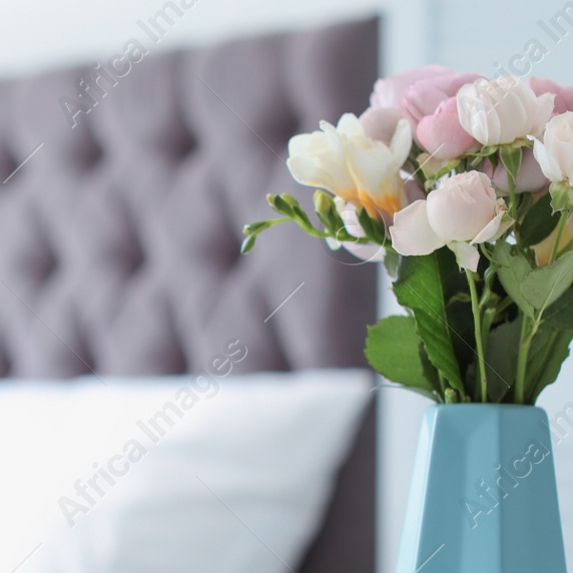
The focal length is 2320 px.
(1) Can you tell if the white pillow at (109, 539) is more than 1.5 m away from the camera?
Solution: Yep
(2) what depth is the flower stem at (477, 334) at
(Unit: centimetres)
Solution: Around 136.5 cm
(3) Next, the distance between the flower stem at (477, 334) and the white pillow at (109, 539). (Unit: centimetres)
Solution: Around 75.5 cm
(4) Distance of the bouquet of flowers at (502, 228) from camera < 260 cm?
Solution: Yep
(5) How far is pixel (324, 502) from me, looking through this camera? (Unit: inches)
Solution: Around 87.0 in
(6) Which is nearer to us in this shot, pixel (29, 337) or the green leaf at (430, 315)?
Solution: The green leaf at (430, 315)
